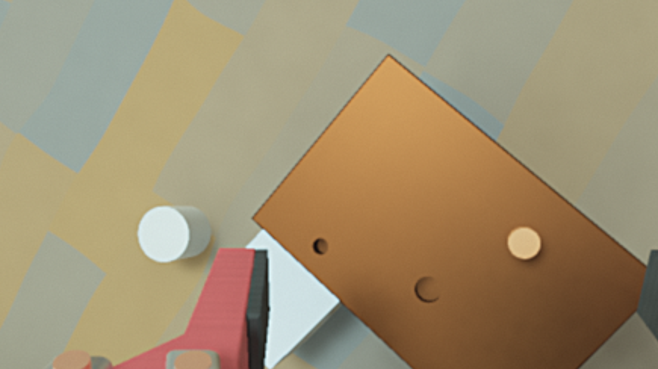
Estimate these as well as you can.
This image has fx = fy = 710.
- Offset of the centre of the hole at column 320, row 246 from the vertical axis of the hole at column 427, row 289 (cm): 3
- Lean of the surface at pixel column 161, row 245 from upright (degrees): 90
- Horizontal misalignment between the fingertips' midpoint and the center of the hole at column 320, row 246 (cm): 4
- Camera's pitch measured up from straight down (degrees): 13
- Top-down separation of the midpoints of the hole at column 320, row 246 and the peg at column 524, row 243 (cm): 5
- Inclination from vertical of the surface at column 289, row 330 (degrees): 90
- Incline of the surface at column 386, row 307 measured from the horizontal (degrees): 0
